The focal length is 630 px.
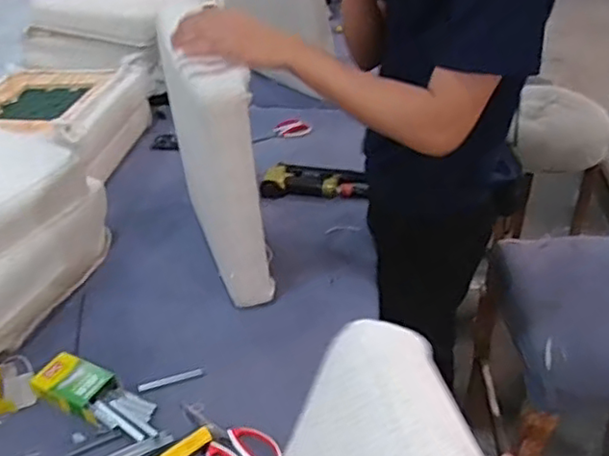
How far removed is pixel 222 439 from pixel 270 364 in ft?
0.538

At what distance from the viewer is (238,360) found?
1024mm

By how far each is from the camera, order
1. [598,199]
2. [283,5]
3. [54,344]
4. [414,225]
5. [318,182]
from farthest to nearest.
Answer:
[598,199] → [283,5] → [318,182] → [414,225] → [54,344]

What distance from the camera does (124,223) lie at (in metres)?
1.334

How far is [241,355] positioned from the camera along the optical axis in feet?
3.390

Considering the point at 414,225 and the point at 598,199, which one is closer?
the point at 414,225

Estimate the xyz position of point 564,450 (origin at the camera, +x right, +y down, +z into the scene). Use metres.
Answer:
(0.720, 0.619, 1.747)

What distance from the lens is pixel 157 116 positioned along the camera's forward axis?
1.763 meters

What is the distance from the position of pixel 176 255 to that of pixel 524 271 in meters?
0.719

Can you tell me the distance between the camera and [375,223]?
4.035ft

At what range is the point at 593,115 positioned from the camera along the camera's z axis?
1.851 m

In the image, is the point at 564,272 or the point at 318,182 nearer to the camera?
the point at 564,272

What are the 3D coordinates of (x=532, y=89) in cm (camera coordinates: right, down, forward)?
(66.3, -40.1, 186.0)

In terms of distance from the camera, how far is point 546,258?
130.0 centimetres

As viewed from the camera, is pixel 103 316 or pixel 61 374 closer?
pixel 61 374

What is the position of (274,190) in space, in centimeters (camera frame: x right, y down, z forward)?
(-6.8, -8.6, 143.3)

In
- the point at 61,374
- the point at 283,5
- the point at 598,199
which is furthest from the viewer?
the point at 598,199

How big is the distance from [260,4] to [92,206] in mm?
851

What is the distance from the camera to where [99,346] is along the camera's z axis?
1053 millimetres

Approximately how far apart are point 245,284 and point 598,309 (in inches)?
27.94

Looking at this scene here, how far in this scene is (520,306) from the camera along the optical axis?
1.325 meters

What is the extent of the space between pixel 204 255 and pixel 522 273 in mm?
661

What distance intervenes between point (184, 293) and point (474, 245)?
21.46 inches
